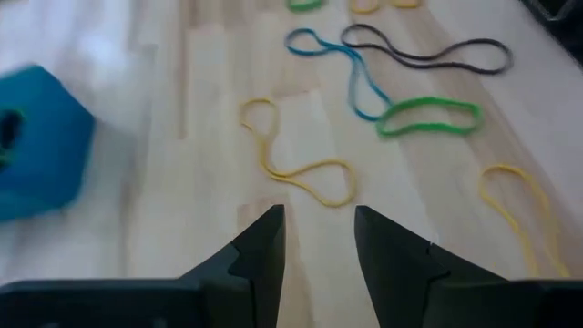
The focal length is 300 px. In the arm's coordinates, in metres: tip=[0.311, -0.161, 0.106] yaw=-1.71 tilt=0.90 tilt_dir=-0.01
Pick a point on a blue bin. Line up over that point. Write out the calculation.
Blue bin: pixel (41, 171)
Spot straight below the gripper: (335, 272)
Error right in the image: about -0.235 m
Error up in the image: about 0.081 m
Image right, in the arm's axes = (cos(yaw), sin(yaw)) = (cos(-1.71), sin(-1.71)) = (-0.139, -0.990)
Image up, in the arm's axes = (-sin(yaw), cos(yaw)) = (0.990, -0.139)
Move = error right * image right + error up * image up = -0.235 * (-0.139, -0.990) + 0.081 * (0.990, -0.139) = (0.113, 0.221) m
Goal = tip + move = (0.311, -0.161) + (0.113, 0.221) = (0.424, 0.060) m
Distance to move = sqrt(0.113^2 + 0.221^2) = 0.248 m
Already lined up (within 0.02 m)? 0.248 >= 0.02, so no
